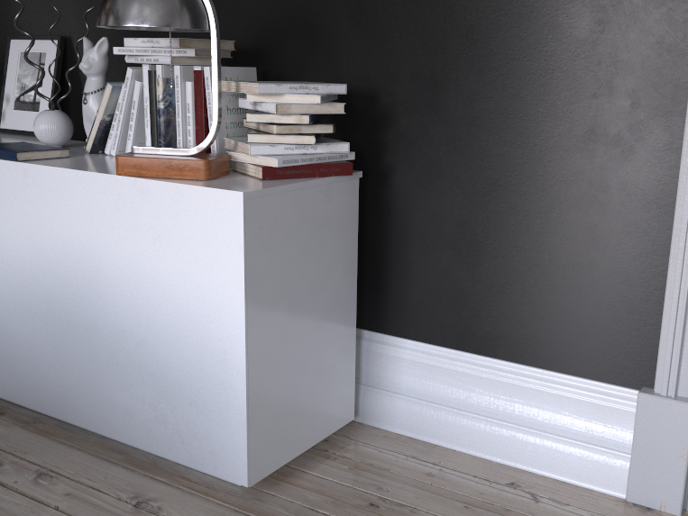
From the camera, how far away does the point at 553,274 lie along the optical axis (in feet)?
7.62

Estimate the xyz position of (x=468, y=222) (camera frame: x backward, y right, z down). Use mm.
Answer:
(-2447, 383, -108)

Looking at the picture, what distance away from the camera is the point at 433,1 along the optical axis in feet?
7.79

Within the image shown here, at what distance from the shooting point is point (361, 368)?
2.75m

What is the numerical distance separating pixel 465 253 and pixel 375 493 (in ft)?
2.53

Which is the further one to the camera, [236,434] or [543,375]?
[543,375]

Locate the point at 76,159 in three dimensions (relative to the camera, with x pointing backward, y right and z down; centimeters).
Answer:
(-264, -87, -32)

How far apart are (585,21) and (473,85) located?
0.37 metres

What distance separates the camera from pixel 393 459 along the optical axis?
99.0 inches

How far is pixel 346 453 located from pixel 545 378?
0.68 meters

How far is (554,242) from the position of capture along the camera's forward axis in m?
2.30

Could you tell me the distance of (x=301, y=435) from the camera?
2.45 metres

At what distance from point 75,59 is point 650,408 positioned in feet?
8.32

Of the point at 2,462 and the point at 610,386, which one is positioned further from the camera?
the point at 2,462

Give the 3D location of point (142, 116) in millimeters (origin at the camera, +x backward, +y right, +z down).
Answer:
(-2707, -668, -471)

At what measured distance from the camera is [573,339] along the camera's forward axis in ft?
7.63

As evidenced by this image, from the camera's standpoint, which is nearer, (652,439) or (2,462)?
(652,439)

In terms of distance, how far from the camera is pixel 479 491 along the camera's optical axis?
233cm

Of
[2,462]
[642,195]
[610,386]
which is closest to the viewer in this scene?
[642,195]

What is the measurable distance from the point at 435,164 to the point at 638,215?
64 centimetres

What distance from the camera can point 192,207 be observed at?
217cm

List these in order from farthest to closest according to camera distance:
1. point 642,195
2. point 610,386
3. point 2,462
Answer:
point 2,462
point 610,386
point 642,195

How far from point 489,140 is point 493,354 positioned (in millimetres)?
666
